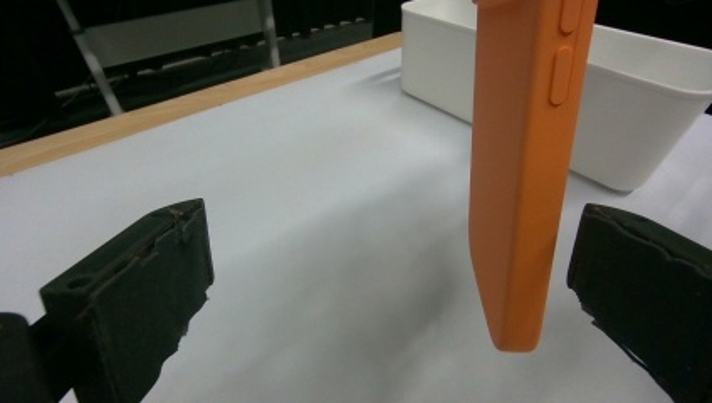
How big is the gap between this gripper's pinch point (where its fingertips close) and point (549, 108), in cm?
5.4

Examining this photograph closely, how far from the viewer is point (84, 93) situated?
1.67m

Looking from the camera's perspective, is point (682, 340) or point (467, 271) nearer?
point (682, 340)

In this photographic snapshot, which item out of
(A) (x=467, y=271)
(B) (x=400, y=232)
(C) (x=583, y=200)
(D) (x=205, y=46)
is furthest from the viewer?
(D) (x=205, y=46)

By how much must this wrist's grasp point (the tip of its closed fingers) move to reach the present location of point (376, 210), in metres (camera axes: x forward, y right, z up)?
(0.177, 0.007, 0.001)

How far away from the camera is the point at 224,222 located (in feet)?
0.92

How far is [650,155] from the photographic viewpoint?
276mm

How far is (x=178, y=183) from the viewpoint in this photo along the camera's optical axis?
1.035 ft

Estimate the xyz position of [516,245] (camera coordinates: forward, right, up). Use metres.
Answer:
(0.101, 0.044, -0.012)

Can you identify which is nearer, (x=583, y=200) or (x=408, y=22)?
(x=583, y=200)

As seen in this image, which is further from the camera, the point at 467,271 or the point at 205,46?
the point at 205,46

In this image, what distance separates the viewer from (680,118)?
0.25 meters

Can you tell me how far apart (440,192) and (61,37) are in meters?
1.63

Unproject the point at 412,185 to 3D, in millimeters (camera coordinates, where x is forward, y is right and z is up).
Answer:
(313, 48, 14)

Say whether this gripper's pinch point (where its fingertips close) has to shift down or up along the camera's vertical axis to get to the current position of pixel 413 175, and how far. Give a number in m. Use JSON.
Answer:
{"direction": "up", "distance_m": 0.031}

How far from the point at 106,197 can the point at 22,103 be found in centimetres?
155.9

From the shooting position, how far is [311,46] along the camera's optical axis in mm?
2276

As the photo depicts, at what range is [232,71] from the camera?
1949mm

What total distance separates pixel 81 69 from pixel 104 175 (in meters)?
1.46

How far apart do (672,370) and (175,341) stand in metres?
0.10

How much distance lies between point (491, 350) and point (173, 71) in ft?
7.14

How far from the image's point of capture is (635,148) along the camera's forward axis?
277 mm

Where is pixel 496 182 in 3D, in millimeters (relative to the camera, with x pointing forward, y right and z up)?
(118, 45, 6)

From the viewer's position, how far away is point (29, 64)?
126.1 cm

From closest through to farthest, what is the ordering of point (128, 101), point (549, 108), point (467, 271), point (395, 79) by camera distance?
point (549, 108) < point (467, 271) < point (395, 79) < point (128, 101)

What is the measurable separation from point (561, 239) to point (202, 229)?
26.2cm

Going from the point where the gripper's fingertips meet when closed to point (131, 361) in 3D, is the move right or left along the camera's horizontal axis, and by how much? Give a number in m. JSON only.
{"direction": "left", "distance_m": 0.048}
